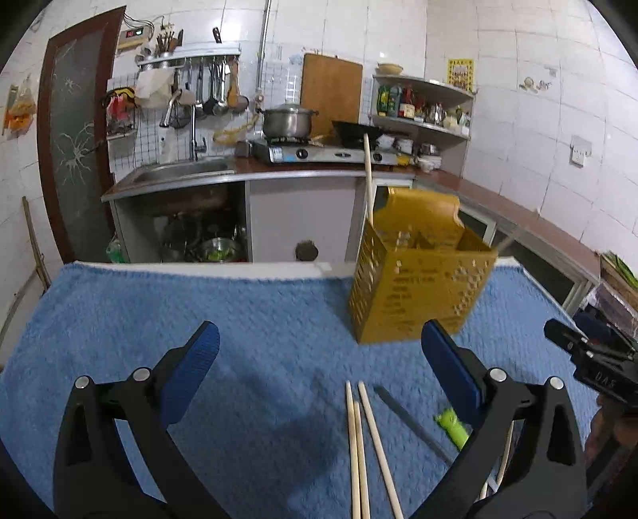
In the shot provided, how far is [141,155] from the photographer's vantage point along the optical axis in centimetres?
108.9

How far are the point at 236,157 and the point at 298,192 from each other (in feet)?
1.521

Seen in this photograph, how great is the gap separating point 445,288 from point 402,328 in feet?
0.223

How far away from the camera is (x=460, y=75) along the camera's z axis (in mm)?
1236

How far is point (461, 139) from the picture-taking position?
142.0 cm

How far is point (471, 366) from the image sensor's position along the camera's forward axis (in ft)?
0.218

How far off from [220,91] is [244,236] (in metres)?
0.826

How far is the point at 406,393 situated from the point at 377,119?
1.811 metres

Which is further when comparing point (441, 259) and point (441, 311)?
point (441, 311)

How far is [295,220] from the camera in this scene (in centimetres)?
116.5

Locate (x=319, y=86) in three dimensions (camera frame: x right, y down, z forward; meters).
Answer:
(0.007, -1.072, 1.313)

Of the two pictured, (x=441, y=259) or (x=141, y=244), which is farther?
(x=141, y=244)

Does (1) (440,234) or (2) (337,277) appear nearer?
(1) (440,234)

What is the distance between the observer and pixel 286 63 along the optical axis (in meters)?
1.167

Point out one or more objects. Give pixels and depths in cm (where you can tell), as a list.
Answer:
- blue towel (247, 319): 28.8 cm
- green handle (450, 429): 16.8 cm
- yellow perforated utensil holder (418, 267): 22.0 cm
- chopstick (369, 179)

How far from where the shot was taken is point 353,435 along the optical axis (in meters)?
0.174

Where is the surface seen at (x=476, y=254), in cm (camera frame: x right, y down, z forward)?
(16.7, 0.0, 22.2)

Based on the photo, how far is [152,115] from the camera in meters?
1.001
